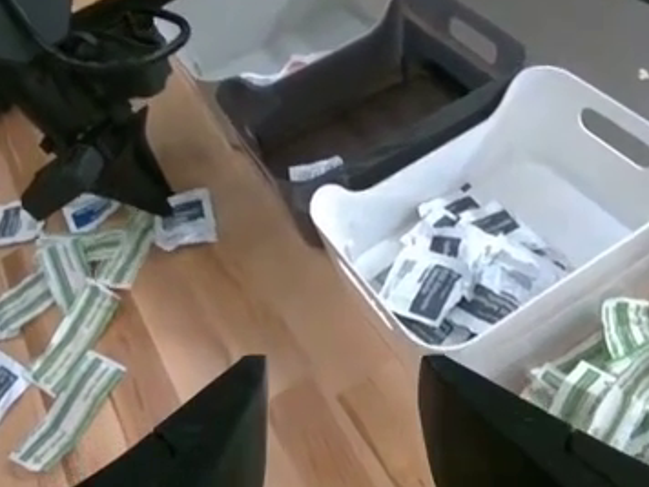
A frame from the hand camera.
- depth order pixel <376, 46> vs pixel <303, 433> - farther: pixel <376, 46>
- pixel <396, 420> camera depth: 355 millimeters
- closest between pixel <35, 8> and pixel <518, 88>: pixel <35, 8>
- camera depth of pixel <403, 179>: 405 millimeters
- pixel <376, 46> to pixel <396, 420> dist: 310 millimeters
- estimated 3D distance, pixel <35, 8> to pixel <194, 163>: 211 millimeters
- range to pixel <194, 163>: 522 millimeters
